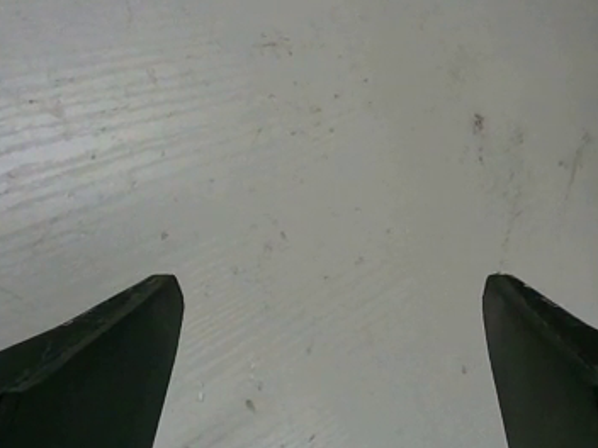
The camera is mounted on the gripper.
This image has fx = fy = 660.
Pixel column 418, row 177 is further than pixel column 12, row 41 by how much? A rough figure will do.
89 millimetres.
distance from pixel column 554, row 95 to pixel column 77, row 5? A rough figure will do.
258 millimetres.
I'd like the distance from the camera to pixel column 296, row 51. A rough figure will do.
251 millimetres.
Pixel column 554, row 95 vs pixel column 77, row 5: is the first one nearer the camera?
Nope.
